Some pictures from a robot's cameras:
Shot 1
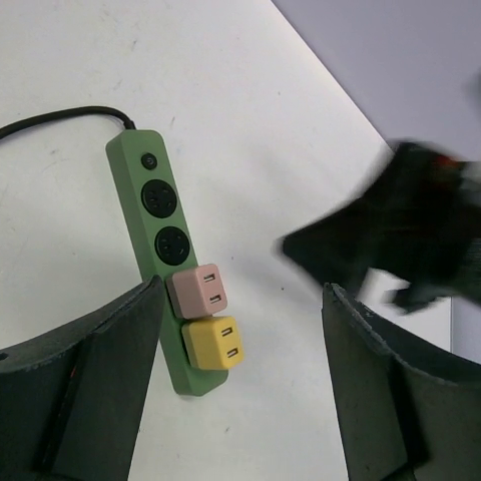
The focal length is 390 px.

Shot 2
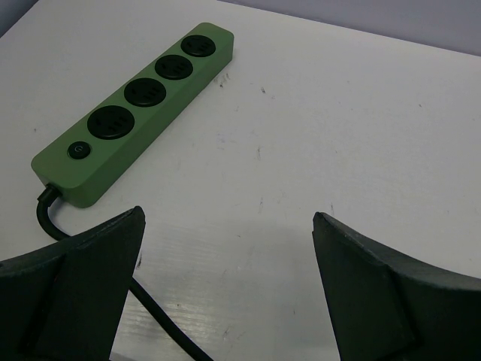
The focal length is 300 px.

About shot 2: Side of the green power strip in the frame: left.
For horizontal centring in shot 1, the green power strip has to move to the right.
